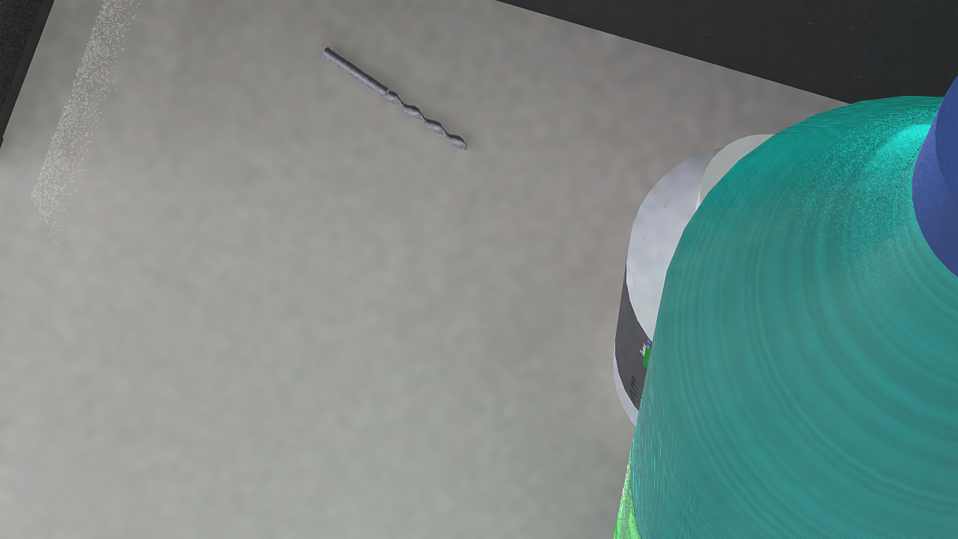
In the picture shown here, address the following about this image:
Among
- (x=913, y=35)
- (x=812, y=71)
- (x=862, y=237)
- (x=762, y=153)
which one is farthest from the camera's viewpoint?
(x=812, y=71)

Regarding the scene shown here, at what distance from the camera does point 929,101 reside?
12.81 inches

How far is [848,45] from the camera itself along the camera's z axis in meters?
0.568

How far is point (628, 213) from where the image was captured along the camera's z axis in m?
0.588

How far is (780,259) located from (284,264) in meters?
0.298

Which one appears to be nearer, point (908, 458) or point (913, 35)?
point (908, 458)

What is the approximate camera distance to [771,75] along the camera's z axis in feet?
1.965

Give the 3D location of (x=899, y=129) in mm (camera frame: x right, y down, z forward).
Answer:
(60, -20, 299)

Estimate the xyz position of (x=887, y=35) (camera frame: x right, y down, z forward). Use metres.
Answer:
(0.109, -0.062, 0.557)

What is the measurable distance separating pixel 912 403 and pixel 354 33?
34.8 cm

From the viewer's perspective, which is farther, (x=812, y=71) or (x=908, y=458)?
(x=812, y=71)

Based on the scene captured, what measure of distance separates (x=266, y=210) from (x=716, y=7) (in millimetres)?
138

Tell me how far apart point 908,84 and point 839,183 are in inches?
11.45

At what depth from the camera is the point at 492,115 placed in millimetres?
599

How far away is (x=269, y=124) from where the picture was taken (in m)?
0.600

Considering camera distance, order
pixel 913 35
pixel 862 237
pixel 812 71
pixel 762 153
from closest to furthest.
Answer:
pixel 862 237 < pixel 762 153 < pixel 913 35 < pixel 812 71

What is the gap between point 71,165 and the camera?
0.596 metres

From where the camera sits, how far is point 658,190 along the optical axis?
0.496 meters

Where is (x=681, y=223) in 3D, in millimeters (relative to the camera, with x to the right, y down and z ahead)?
(46, -11, 479)

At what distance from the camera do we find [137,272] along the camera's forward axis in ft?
1.916

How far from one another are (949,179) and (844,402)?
0.049 metres

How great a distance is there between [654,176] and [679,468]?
270 mm

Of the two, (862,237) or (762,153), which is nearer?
(862,237)
